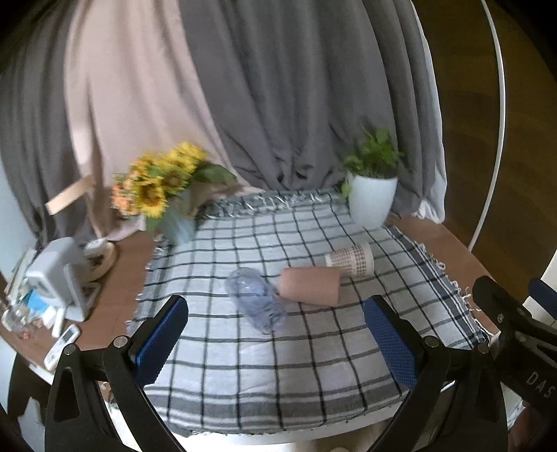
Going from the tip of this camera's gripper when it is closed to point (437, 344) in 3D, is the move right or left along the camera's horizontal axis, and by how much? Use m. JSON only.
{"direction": "right", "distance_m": 0.066}

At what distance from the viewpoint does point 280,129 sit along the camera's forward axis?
21.96 inches

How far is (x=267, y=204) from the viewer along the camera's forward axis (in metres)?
0.69

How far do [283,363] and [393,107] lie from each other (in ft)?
2.21

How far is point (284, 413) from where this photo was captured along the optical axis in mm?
225

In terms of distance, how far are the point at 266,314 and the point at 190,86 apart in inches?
25.07

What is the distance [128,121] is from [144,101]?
7.9 centimetres

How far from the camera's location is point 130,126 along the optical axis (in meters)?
0.47

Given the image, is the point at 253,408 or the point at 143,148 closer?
the point at 253,408

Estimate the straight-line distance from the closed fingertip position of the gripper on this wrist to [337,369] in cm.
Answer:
24.2

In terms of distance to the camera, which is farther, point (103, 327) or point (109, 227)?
point (109, 227)

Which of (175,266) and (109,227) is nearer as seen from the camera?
(175,266)

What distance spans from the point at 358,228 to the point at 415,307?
283mm

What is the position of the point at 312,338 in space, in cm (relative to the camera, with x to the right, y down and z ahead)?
(6.1, 17.2, 32.7)

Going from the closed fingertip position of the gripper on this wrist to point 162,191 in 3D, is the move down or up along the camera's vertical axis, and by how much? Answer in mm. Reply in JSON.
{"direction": "up", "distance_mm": 130}

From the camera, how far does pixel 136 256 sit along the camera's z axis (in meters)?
0.56

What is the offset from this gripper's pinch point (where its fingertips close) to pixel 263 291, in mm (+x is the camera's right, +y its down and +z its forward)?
(-25, 72, 273)

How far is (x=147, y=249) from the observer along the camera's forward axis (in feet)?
1.94

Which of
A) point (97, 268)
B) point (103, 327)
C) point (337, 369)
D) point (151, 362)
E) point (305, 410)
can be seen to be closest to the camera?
point (151, 362)

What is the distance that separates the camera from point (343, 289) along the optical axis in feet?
1.33

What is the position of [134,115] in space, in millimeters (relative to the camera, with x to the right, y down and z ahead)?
(-415, -355, 454)

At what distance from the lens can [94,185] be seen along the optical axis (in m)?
0.54

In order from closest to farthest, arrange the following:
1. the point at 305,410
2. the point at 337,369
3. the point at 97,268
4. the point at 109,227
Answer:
1. the point at 305,410
2. the point at 337,369
3. the point at 97,268
4. the point at 109,227

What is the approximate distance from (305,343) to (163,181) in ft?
1.41

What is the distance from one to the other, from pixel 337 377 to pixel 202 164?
57.8 cm

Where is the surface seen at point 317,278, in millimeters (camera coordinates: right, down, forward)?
(71, 72, 355)

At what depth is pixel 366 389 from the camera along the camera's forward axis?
23.7 cm
